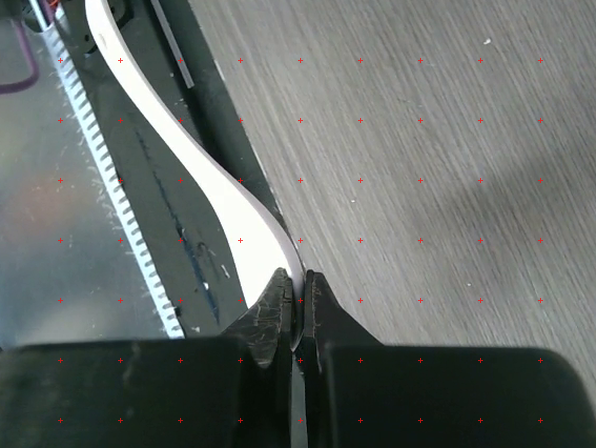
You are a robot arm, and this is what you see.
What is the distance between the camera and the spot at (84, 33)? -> Approximately 37.3 cm.
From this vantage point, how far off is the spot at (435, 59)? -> Approximately 24.5 cm.
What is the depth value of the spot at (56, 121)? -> Approximately 42.1 cm.
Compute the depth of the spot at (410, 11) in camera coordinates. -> Approximately 24.8 cm.
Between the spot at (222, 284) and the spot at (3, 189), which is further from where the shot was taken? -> The spot at (3, 189).
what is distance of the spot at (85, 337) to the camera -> Approximately 46.3 cm.
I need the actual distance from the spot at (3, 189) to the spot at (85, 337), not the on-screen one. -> Approximately 20.0 cm.
